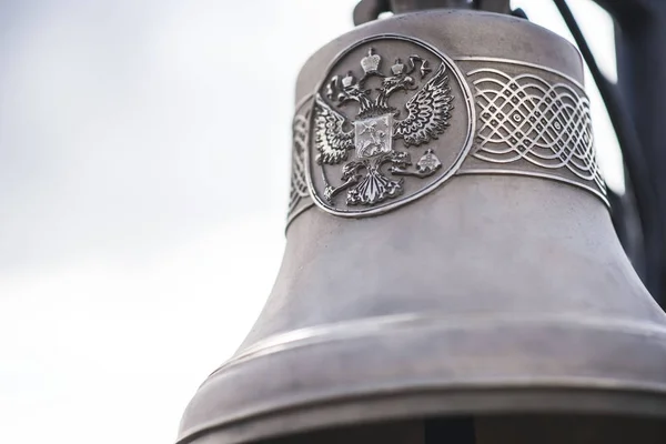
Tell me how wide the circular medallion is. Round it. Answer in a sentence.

The circular medallion measures 14 centimeters across.

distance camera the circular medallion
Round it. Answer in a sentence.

From the viewpoint of this photo, the circular medallion is 116 centimeters away.

